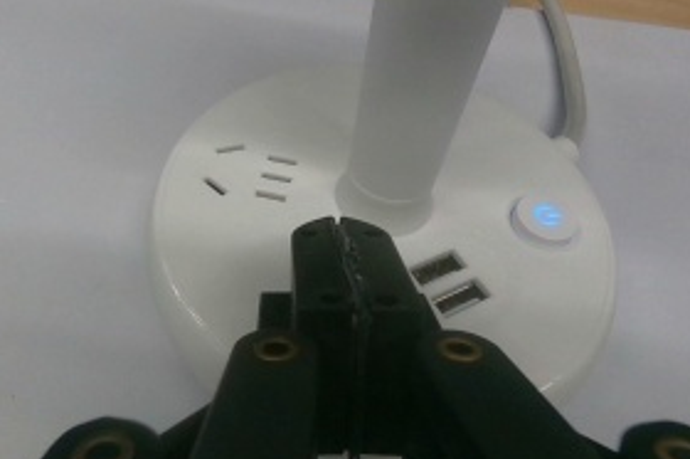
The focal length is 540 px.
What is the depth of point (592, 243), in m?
0.131
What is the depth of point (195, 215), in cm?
13.1
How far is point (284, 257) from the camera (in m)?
0.124
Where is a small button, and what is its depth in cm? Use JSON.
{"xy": [545, 225], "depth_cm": 13.1}
